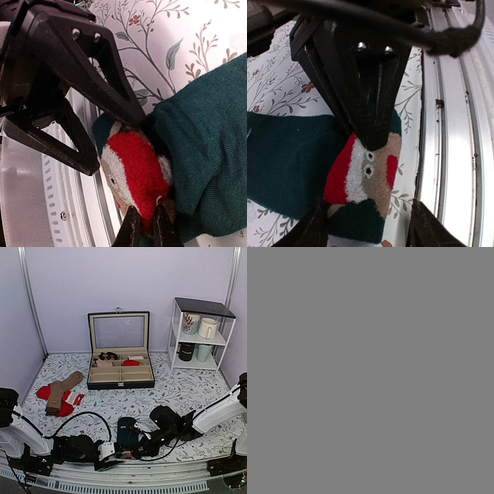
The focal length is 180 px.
Operator: Distance of the teal fabric at column 236, row 118 from the gripper fingertips? Answer in a sentence.
Robot: The gap is 7.2 cm.
